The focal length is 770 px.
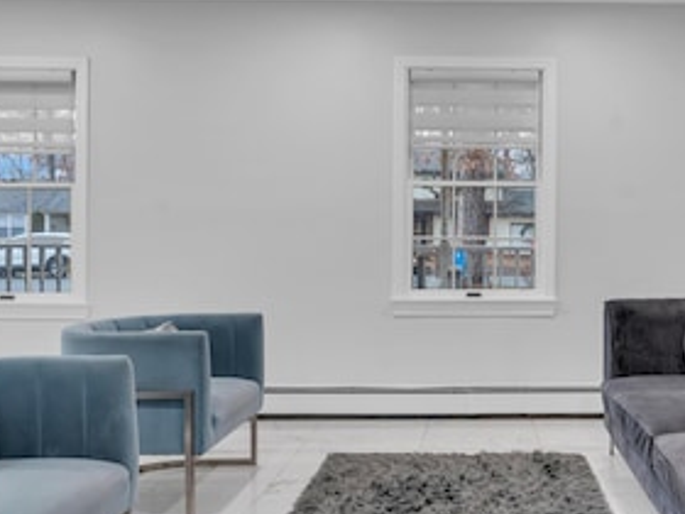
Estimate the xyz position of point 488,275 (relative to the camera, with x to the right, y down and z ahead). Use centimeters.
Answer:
(97, 12, 503)

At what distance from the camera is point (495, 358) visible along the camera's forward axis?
488 cm

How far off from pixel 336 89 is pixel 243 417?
7.27 feet

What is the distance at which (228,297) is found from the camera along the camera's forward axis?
16.9 feet

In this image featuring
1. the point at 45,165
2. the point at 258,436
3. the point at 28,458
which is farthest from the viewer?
the point at 45,165

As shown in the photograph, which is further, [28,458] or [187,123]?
[187,123]

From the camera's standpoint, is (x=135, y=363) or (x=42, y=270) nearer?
(x=135, y=363)

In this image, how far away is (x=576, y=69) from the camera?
4.75 metres

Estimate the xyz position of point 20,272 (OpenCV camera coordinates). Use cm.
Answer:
(-202, 9, 551)

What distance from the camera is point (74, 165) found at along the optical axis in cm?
533

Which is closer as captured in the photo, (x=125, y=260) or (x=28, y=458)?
(x=28, y=458)

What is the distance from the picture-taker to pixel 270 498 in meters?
3.60

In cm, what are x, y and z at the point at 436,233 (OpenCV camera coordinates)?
(63, -15, 506)

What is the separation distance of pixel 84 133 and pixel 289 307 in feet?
5.53

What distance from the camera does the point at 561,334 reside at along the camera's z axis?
4.82 m

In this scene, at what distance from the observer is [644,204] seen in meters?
4.71

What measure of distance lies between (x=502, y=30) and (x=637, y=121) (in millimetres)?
1044

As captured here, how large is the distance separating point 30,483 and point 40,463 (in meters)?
0.25

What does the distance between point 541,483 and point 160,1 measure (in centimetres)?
377

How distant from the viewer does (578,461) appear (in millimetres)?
3780

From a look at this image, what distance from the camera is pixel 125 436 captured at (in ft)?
8.75

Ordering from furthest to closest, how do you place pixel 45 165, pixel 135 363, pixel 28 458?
pixel 45 165, pixel 135 363, pixel 28 458

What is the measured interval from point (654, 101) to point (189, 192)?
119 inches
